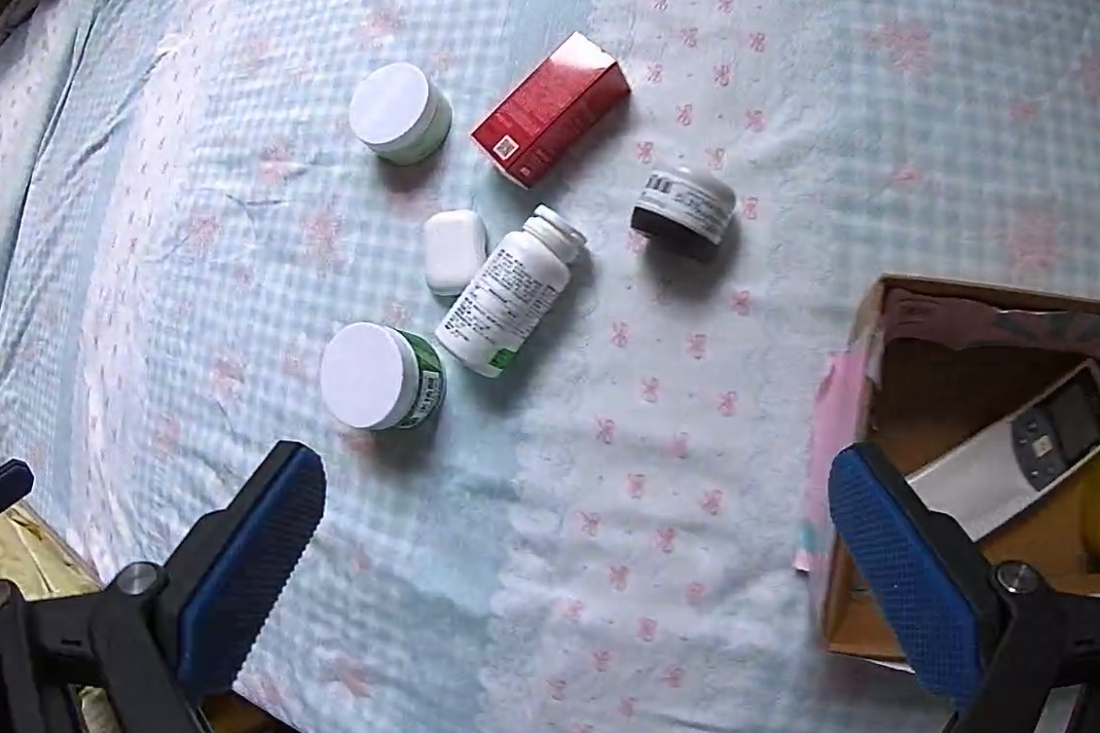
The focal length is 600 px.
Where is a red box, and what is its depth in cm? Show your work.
Pixel: (580, 81)
Opposite edges: (495, 162), (609, 55)
Apparent size = √((609 - 495)² + (162 - 55)²) = 156 px
True size ≈ 10.3 cm
Distance from the camera = focal length × true size / apparent size = 600 × 10.3 / 156 = 39.6 cm
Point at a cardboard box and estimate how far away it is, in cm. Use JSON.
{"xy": [937, 362], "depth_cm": 30.6}
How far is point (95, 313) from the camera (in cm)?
54.7
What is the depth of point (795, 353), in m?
0.341
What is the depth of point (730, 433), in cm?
34.2
